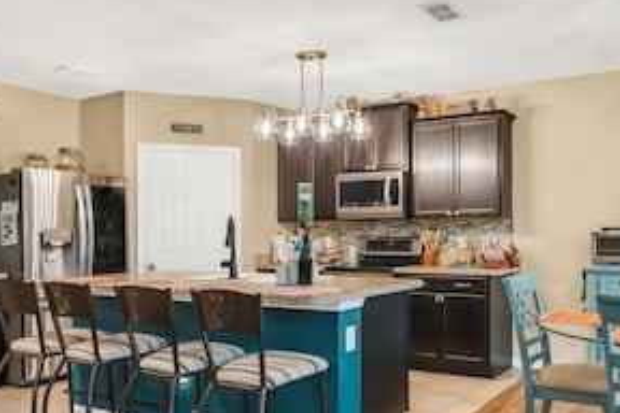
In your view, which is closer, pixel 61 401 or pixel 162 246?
pixel 61 401

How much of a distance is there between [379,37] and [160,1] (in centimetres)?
144

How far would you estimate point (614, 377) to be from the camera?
2.03 meters

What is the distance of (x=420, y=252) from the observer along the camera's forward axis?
5558 mm

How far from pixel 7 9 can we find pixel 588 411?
4609 mm

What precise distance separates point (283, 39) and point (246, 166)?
214cm

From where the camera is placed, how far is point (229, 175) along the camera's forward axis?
20.5 ft

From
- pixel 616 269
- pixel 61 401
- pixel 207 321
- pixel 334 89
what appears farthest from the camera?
pixel 334 89

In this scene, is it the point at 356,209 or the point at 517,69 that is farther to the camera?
the point at 356,209

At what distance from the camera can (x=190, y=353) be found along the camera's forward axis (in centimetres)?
305

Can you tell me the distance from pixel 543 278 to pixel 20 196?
4.49 metres

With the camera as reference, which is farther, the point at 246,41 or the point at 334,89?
the point at 334,89

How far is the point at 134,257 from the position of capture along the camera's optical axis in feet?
19.9

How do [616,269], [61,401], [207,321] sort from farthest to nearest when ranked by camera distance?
1. [61,401]
2. [616,269]
3. [207,321]

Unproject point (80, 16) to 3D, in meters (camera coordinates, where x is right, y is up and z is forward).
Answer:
(-1.41, 1.22, 4.21)

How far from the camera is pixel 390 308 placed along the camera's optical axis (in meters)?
3.32

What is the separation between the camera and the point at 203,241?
6.20 metres

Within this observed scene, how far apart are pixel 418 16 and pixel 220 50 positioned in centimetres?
167

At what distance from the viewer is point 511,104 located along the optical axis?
518 cm

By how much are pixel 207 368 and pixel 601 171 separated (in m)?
3.64

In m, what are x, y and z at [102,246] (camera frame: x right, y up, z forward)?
(-1.83, -0.39, 5.86)

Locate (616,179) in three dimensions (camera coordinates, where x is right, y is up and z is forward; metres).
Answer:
(2.65, 0.24, 4.52)

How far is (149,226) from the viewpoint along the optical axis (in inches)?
240
